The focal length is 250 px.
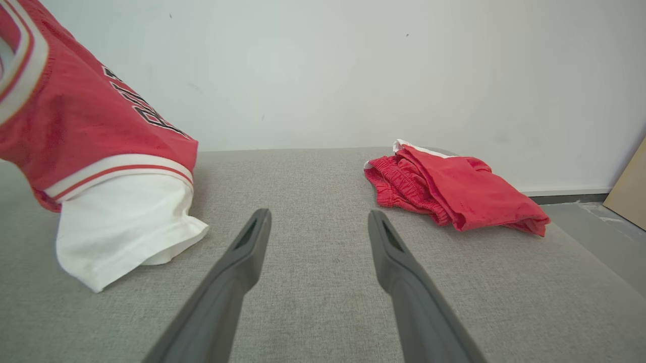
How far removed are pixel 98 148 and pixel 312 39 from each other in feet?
1.742

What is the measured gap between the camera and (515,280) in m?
0.206

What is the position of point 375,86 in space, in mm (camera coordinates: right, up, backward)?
(146, 251, -660)

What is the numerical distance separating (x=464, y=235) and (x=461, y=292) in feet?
0.233

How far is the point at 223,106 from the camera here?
2.199ft

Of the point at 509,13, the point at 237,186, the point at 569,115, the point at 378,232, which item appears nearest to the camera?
the point at 378,232

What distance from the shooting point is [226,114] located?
26.79 inches

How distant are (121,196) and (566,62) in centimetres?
100.1

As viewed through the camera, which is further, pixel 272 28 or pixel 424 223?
pixel 272 28

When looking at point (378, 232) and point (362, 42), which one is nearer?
point (378, 232)

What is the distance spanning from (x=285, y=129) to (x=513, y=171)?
0.753m

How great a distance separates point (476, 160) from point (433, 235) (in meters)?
0.150

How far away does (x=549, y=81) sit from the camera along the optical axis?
66.6cm

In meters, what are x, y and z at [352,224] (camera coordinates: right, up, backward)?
(0.033, -0.045, -0.256)

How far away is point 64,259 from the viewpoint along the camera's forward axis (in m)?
0.186

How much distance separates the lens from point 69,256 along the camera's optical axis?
0.188 m

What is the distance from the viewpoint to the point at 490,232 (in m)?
0.254

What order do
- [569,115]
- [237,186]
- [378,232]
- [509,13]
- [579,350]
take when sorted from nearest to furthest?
[378,232] → [579,350] → [237,186] → [509,13] → [569,115]

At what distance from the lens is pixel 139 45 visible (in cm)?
58.6

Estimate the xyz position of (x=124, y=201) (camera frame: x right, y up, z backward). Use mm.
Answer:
(-152, -17, -191)

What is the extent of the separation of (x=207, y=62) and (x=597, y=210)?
1.339m

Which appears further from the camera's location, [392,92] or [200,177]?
[392,92]

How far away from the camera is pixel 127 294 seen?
186 millimetres
